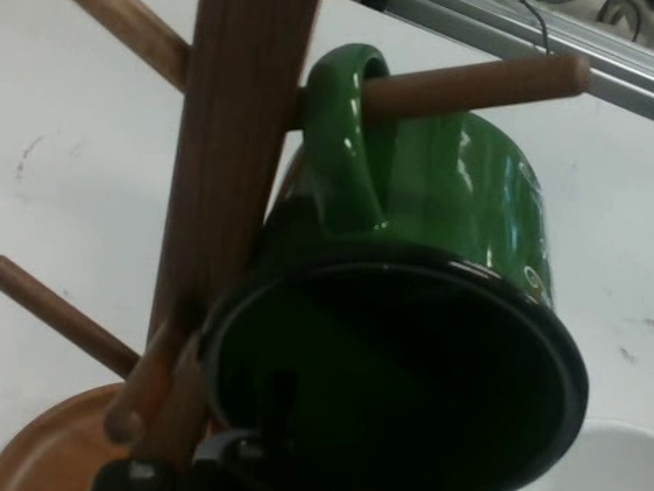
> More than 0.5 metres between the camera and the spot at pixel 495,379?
no
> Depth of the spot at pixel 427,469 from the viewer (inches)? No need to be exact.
9 inches
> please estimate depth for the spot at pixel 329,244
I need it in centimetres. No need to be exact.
18 centimetres
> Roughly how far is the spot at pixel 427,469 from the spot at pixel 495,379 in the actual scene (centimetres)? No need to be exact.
3 centimetres
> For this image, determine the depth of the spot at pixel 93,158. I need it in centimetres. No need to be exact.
54 centimetres
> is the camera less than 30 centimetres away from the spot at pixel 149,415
yes
